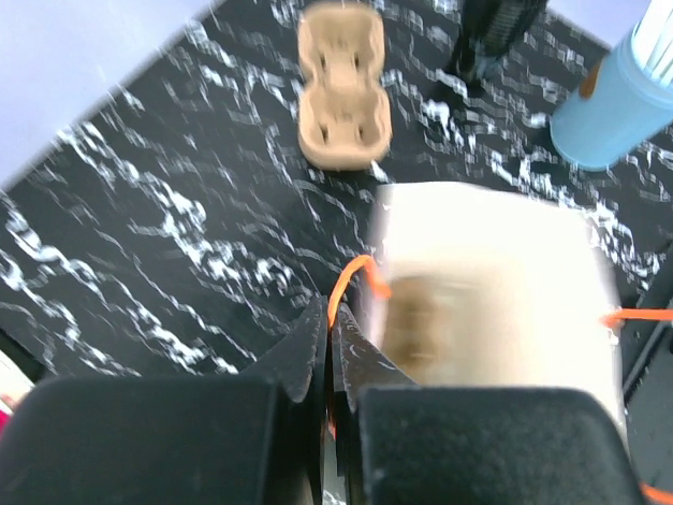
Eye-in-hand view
Q: In this picture, how far from the camera is the spot at pixel 104,290? Measure in meters. Tell me briefly.
A: The spot at pixel 104,290 sits 0.484 meters from the camera.
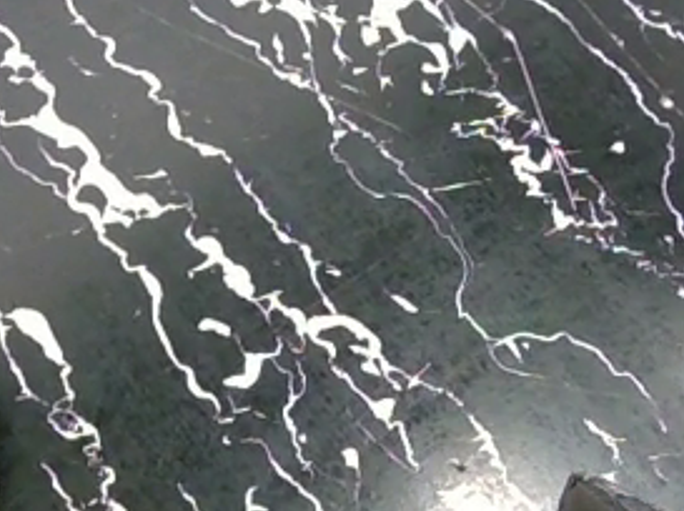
Q: In this picture, how far from the camera is the spot at pixel 627,331? Measure in meters. Tell me briefly.
A: The spot at pixel 627,331 sits 0.358 meters from the camera.
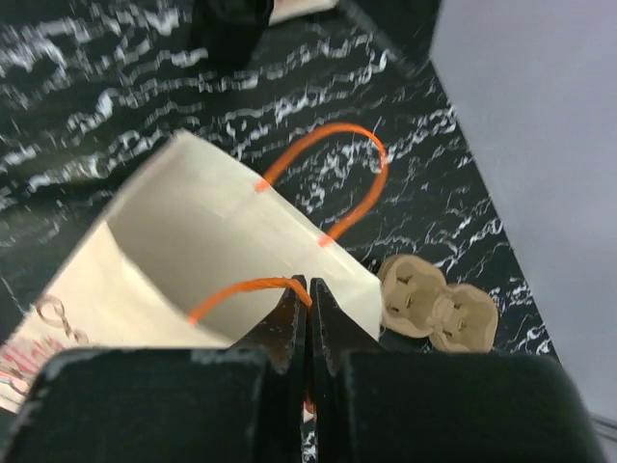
Q: In this picture, how far from the camera is the spot at pixel 457,79? Measure in meters. Tell me briefly.
A: The spot at pixel 457,79 sits 0.643 meters from the camera.
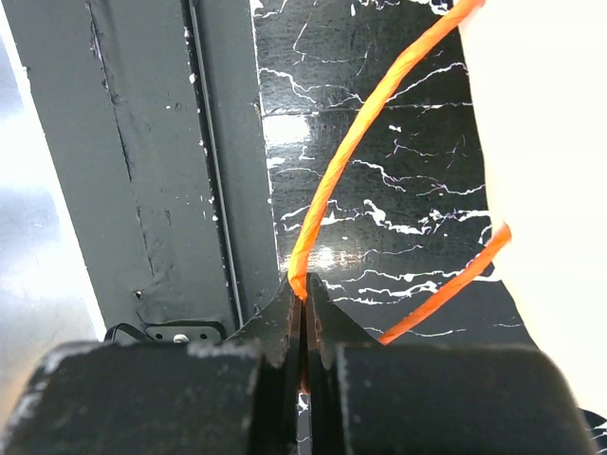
Q: In this picture, how far from the camera is the spot at pixel 404,164? Measure in meters. Tell me briefly.
A: The spot at pixel 404,164 sits 0.260 meters from the camera.
